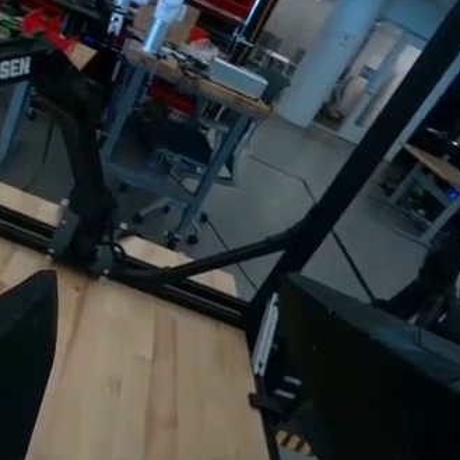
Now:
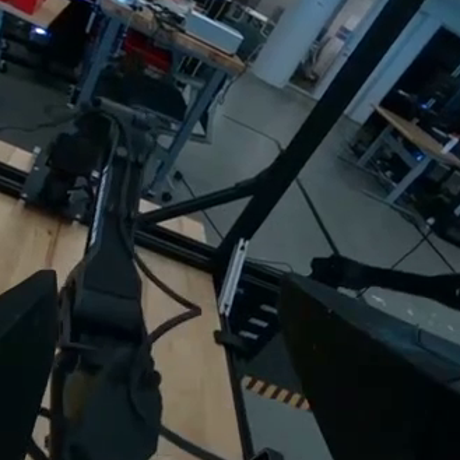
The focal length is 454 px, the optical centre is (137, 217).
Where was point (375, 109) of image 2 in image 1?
[403, 147]
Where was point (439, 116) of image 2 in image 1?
out of view
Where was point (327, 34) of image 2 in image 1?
[350, 73]
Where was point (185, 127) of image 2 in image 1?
[211, 171]
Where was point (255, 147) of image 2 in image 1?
[281, 188]
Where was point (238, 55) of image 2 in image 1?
[262, 99]
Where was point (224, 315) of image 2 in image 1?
[259, 375]
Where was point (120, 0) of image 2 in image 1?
[145, 50]
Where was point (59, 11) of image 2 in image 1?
[86, 61]
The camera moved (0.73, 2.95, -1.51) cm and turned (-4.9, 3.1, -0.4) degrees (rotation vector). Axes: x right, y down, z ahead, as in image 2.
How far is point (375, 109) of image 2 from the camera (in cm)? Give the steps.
Match in image 1: (403, 147)
Lens distortion: small
Without the rotation = (403, 147) rotated by (4.9, -3.1, 0.4) degrees = (376, 111)
Parallax in y = 111 − 109 = 2 px, too small to triangulate
Estimated depth ≈ 542.3 cm
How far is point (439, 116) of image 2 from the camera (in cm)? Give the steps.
Match in image 1: out of view, so can't triangulate
Estimated depth ≈ 518.8 cm
